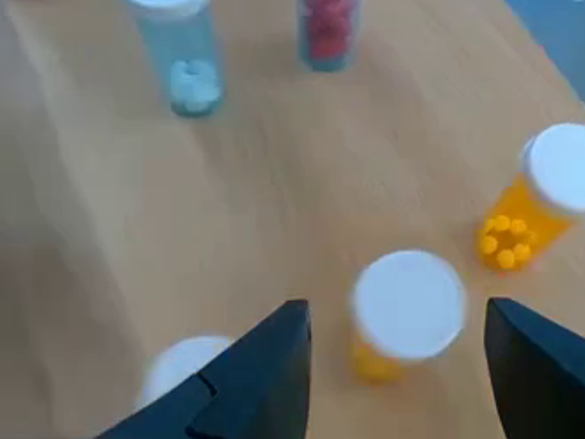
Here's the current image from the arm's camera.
What's the minimum gripper opening that fits around the white-capped orange bottle @ 399,315?
[A] 7.8 cm [B] 4.6 cm [C] 2.8 cm
[C] 2.8 cm
the depth at the white-capped orange bottle @ 399,315?
[A] 13.4 cm [B] 9.5 cm
[A] 13.4 cm
Depth of the teal bottle @ 171,23 from the viewer?
[A] 16.9 cm [B] 35.9 cm
[A] 16.9 cm
